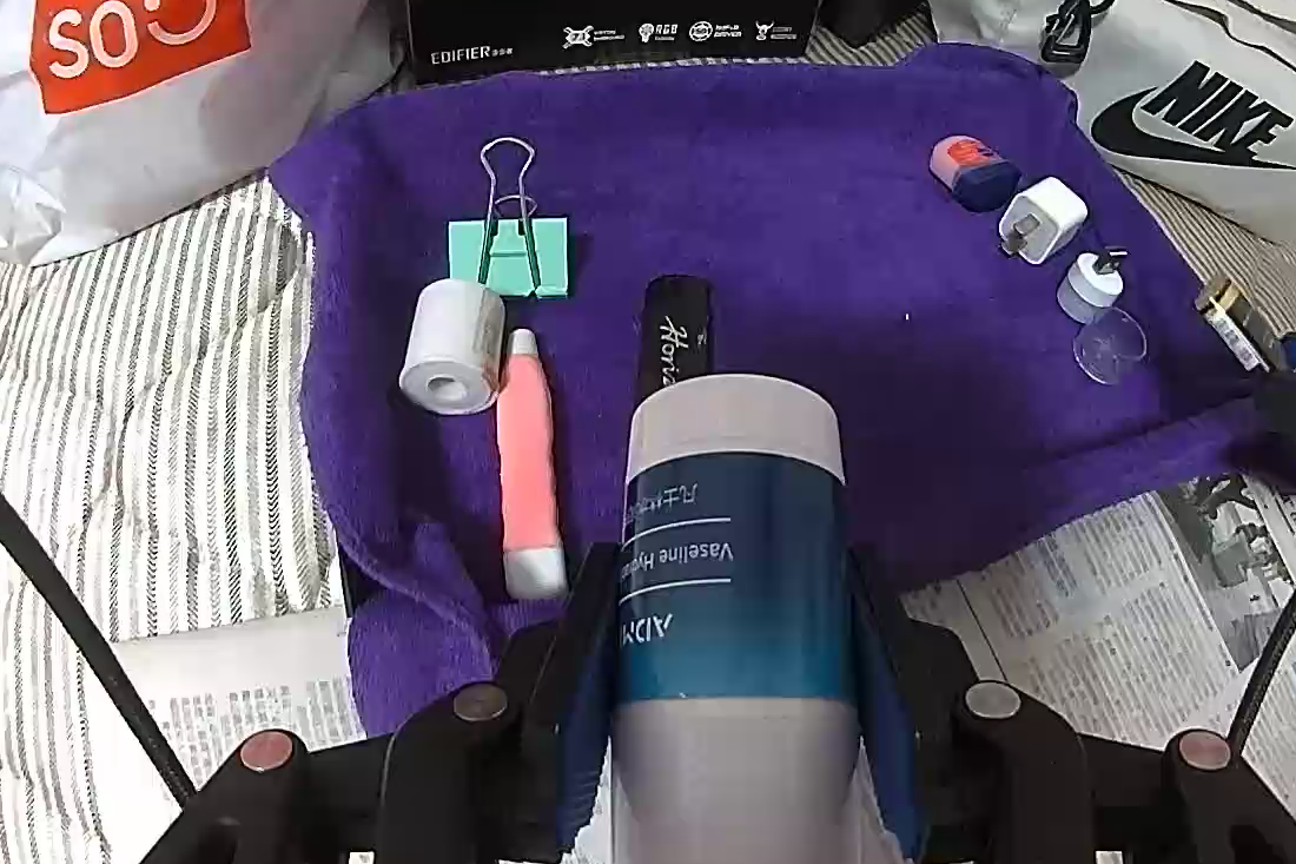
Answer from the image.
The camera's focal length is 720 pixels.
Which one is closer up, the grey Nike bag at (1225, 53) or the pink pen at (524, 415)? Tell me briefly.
It's the pink pen.
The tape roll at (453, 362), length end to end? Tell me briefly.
40 mm, roughly.
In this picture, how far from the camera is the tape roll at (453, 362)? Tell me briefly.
It's about 190 mm away.
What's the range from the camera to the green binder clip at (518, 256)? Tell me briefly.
Looks like 232 mm.
